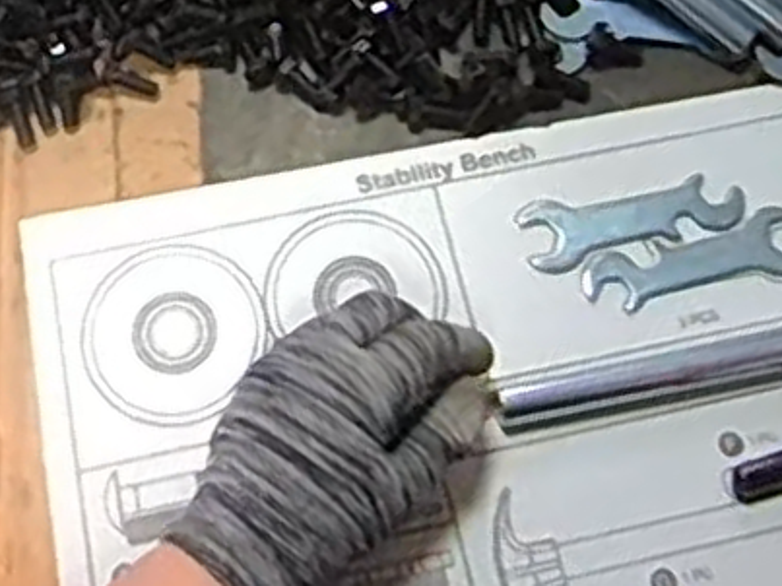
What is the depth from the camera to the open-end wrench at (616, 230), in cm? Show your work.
Opposite edges: (529, 259), (746, 204)
Actual span across the line of sight ~ 9.3 cm
Span in the image = sqrt((746 - 529)**2 + (259 - 204)**2) = 224 px
Focal length ~ 1270 px
Distance = focal length * actual span / span in the image = 1270 * 9.3 / 224 = 52.7 cm
